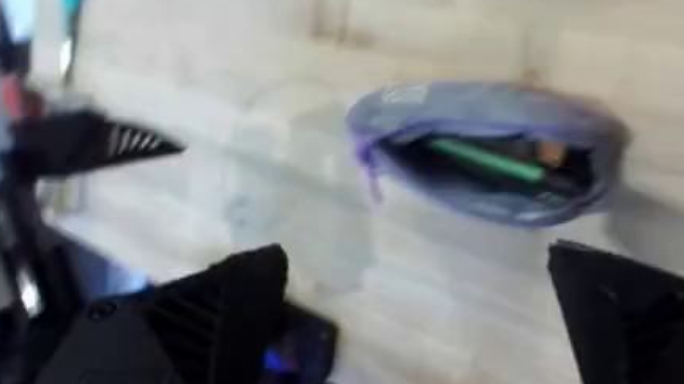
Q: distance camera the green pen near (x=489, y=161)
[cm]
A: Roughly 43.2 cm
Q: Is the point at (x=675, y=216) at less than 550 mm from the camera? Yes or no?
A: Yes
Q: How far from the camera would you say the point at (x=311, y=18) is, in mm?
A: Roughly 599 mm
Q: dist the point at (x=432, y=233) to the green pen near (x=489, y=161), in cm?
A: Roughly 12.0 cm
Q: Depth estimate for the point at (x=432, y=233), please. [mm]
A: Roughly 531 mm
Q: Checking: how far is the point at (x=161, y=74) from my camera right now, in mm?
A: Roughly 759 mm
